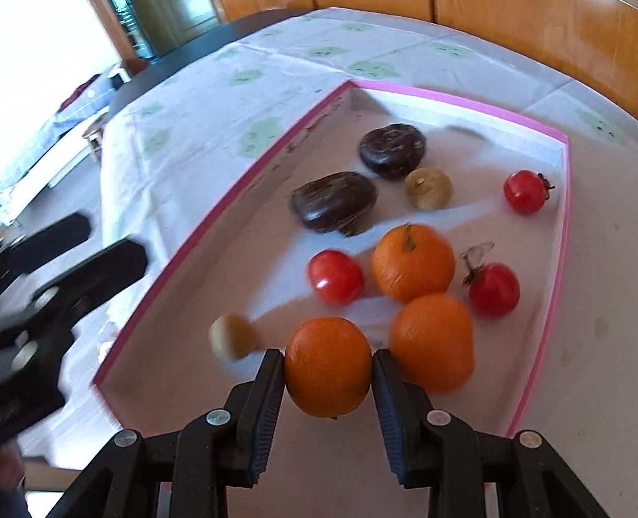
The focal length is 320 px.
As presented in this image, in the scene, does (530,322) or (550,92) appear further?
(550,92)

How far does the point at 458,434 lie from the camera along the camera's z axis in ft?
0.22

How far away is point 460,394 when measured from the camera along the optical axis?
126 millimetres

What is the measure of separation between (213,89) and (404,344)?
1.412 ft

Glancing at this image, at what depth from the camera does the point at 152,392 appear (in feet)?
0.52

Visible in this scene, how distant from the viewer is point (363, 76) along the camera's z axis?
29.9cm

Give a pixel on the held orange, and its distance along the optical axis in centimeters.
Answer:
(327, 366), 10.6 centimeters

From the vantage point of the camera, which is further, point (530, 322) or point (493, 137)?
point (493, 137)

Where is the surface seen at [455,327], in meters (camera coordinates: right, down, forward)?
(0.050, 0.025, 0.107)

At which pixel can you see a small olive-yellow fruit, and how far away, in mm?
(429, 188), 166 mm

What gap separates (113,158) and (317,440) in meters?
0.44

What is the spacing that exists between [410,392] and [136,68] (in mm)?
2726

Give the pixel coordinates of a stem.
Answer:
(474,267)

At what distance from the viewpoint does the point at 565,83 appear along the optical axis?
9.72 inches

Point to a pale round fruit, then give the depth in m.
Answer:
(233, 337), 0.145 m

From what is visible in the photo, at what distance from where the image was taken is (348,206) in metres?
0.16

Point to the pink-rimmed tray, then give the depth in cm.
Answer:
[566,203], 13.6 cm

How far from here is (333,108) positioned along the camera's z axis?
239mm

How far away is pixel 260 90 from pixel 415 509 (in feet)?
1.34

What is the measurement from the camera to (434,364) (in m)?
0.11

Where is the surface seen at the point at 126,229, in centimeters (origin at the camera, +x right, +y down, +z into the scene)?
(-18.0, -2.9, 25.4)

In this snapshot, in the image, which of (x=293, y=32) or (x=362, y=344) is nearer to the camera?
(x=362, y=344)
